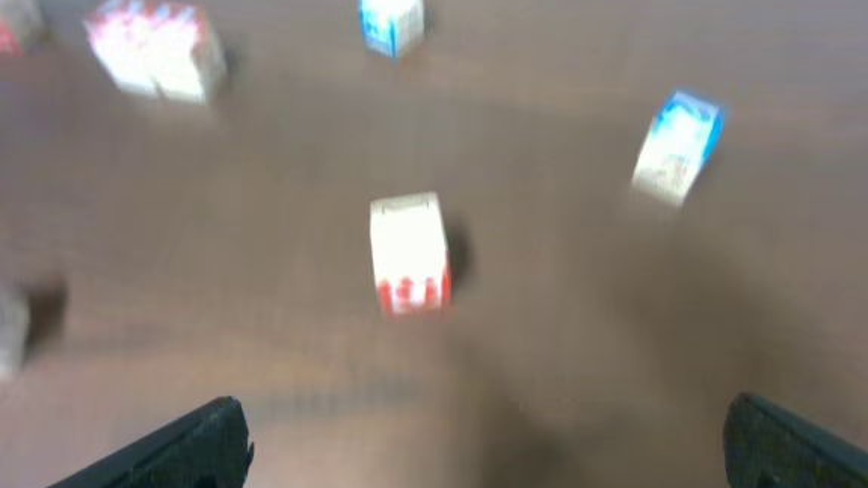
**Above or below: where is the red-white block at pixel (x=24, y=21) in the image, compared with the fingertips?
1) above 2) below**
1)

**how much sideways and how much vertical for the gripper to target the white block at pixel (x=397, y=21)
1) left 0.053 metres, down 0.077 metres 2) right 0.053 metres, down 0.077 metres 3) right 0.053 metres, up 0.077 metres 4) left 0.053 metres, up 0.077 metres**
4)

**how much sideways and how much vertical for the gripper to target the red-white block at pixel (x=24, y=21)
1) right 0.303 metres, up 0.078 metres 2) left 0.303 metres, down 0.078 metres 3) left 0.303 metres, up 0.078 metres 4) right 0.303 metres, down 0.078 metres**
3)

